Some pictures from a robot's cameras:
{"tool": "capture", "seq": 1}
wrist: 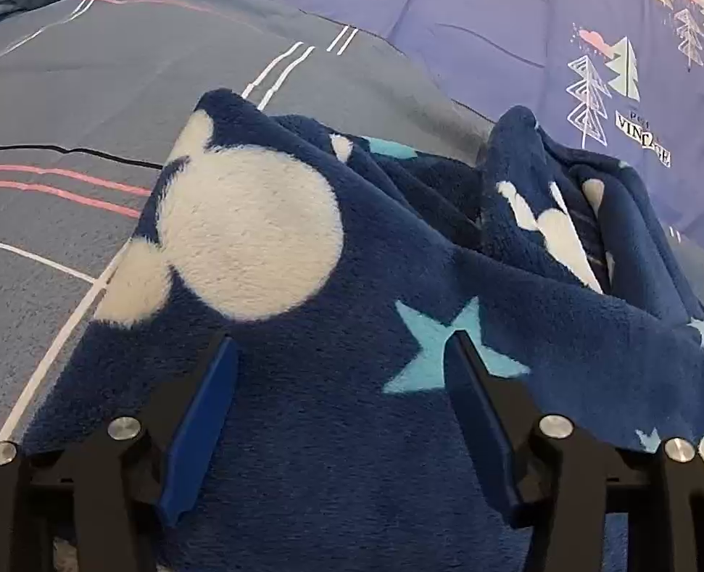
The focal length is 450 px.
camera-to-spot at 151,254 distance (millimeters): 125
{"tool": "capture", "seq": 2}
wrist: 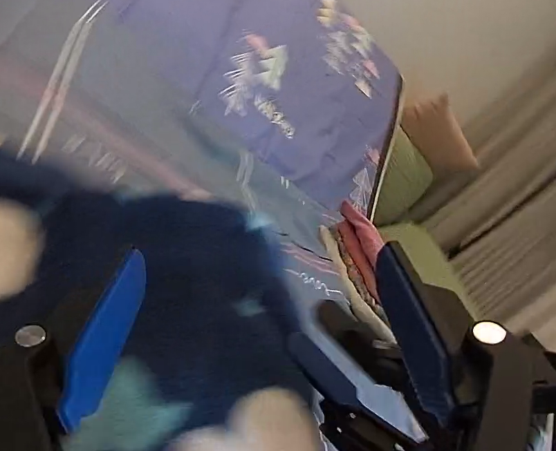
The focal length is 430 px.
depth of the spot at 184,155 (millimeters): 512
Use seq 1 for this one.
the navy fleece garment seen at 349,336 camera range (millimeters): 134
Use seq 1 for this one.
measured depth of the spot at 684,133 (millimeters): 696
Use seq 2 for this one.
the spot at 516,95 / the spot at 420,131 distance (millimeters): 637
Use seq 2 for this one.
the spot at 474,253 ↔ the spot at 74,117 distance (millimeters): 1618
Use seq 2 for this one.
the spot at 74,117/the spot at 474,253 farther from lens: spot at 474,253
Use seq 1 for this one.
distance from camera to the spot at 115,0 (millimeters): 387
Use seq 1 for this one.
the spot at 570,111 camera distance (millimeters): 607
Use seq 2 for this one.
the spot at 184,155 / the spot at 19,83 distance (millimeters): 229
